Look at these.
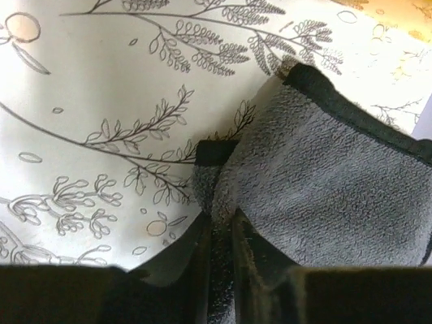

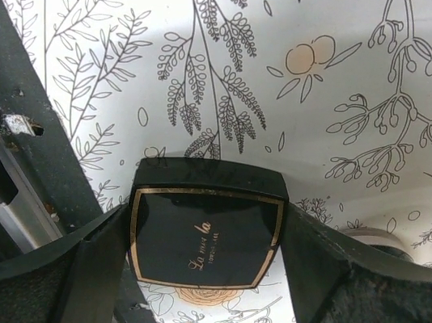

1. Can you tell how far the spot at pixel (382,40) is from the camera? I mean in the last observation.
approximately 11.0 centimetres
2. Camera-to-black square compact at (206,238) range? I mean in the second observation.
approximately 13.5 centimetres
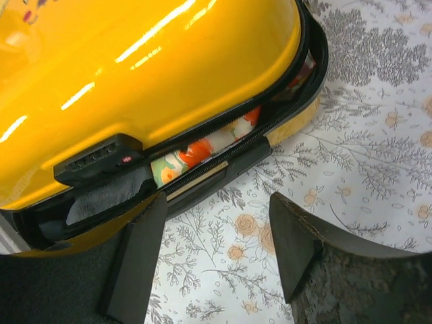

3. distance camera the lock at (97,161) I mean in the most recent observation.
approximately 22.6 centimetres
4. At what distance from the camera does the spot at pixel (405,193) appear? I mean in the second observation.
approximately 14.9 centimetres
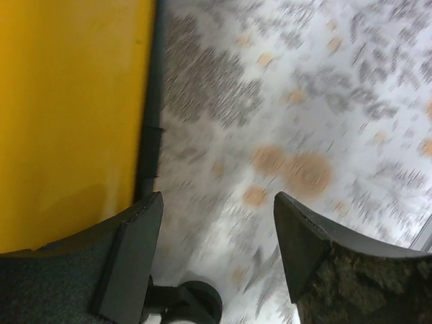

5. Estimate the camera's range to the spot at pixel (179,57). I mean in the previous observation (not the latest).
approximately 17.2 centimetres
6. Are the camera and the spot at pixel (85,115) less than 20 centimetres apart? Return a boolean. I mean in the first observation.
true
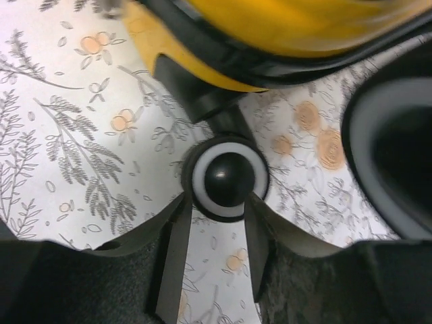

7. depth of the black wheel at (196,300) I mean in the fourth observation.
approximately 23.3 centimetres
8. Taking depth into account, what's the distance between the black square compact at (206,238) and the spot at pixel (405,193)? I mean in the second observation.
approximately 9.5 centimetres
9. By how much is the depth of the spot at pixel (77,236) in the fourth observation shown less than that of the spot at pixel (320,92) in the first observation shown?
5.0 centimetres
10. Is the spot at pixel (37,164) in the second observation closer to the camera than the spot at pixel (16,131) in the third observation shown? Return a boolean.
true
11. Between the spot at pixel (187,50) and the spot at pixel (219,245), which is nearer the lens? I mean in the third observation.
the spot at pixel (187,50)
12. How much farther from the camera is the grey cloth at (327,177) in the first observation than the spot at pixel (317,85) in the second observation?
3.6 centimetres
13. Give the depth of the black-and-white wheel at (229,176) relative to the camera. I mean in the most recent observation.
approximately 17.5 centimetres
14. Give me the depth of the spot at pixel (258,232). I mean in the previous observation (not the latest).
approximately 26.2 centimetres
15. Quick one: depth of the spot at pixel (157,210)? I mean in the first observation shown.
approximately 14.1 centimetres
